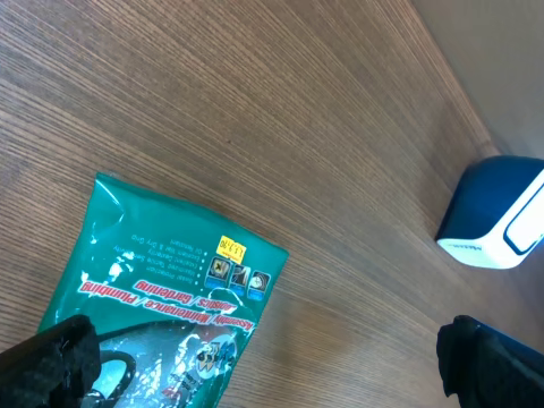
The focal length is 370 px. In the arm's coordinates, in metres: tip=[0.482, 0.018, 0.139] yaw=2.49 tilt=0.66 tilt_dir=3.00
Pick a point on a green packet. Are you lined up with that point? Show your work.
Green packet: pixel (171, 275)
Where the gripper would land if lowered vertically: (135, 233)
Offset right in the image ≈ 0.018 m
Offset up in the image ≈ -0.027 m
Image right, in the arm's axes = (cos(yaw), sin(yaw)) = (cos(2.49), sin(2.49)) = (-0.795, 0.606)
Image up, in the arm's axes = (-sin(yaw), cos(yaw)) = (-0.606, -0.795)
Move = offset right × image right + offset up × image up = 0.018 × (-0.795, 0.606) + (-0.027) × (-0.606, -0.795) = (0.002, 0.032) m
Target = tip + move = (0.482, 0.018) + (0.002, 0.032) = (0.484, 0.050) m
Length of the move = √(0.002² + 0.032²) = 0.032 m
Lined up (within 0.02 m)? 0.032 ≥ 0.02, so no
